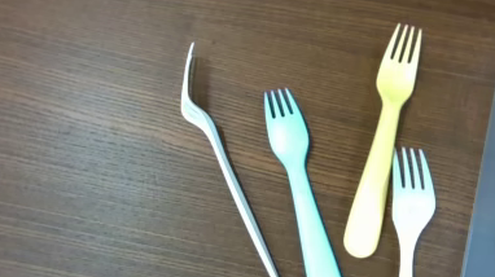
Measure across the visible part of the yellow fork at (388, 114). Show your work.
Actual span ≈ 16.5 cm
Opposite edges: (359, 257), (407, 26)
Span in pixels = √((407 − 359)² + (257 − 26)²) = 236 px
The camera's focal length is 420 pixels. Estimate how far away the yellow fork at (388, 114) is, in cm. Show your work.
Distance = focal length × actual span / span in pixels = 420 × 16.5 / 236 = 29.4 cm
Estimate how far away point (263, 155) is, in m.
0.28
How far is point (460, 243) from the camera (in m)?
0.27
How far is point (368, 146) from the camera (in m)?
0.28
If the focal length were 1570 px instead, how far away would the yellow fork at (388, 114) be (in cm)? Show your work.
Distance = focal length × actual span / span in pixels = 1570 × 16.5 / 236 = 109.8 cm
